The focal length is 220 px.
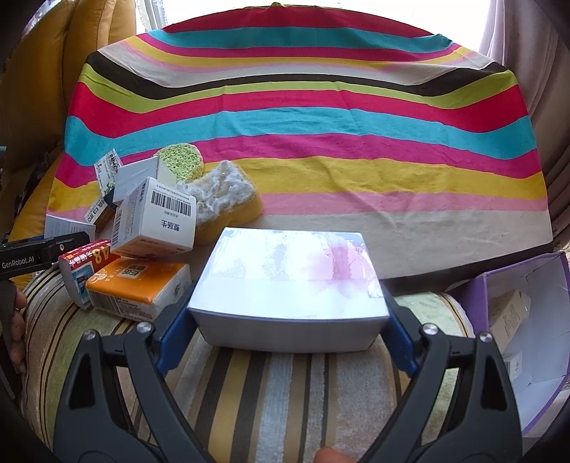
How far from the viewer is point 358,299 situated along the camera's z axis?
0.087 metres

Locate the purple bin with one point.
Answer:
[542, 321]

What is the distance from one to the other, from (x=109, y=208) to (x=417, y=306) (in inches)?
11.69

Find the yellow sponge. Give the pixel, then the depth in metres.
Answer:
(228, 199), 0.157 metres

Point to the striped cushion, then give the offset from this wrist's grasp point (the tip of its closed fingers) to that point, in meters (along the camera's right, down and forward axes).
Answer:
(285,399), offset (-0.002, 0.044, -0.054)

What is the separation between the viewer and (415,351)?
6.1 cm

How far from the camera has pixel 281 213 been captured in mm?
182

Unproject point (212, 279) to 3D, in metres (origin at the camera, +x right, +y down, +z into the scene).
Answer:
(-0.035, 0.027, 0.096)

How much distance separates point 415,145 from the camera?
0.232 metres

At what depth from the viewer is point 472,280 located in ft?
0.489

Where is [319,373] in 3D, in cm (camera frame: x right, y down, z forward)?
(1.5, 7.3, 8.6)

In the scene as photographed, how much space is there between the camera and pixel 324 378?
3.29 inches

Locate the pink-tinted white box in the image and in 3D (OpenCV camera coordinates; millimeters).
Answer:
[289, 281], at (0, 27, 96)

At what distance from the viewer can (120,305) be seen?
4.08 inches

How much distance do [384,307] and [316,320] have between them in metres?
0.031

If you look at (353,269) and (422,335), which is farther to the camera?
(353,269)

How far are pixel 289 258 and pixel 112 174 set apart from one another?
19.9 centimetres

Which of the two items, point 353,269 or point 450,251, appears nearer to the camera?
point 353,269

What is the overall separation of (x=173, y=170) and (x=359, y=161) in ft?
0.620

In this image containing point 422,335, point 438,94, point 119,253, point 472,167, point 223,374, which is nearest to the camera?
point 422,335

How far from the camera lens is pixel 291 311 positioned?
0.083 m
